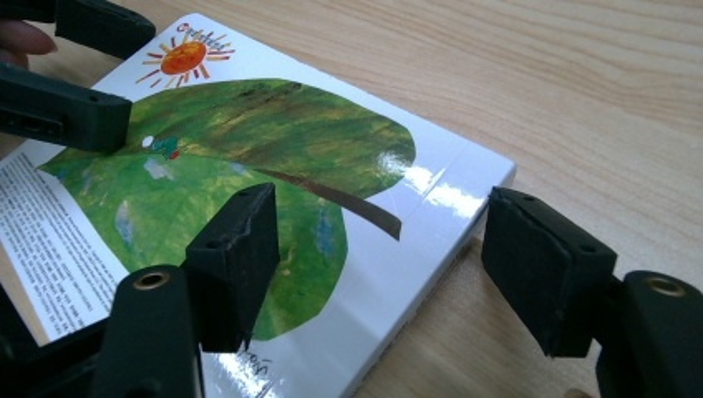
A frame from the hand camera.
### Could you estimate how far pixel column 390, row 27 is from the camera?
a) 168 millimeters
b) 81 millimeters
a

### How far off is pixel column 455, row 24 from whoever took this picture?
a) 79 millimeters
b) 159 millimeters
b

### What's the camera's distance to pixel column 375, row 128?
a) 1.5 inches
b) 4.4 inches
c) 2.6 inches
b

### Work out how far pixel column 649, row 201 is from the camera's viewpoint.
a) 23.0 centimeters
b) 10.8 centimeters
b

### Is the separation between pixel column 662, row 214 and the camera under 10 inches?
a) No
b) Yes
b

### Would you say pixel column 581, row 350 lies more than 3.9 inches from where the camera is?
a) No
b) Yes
a

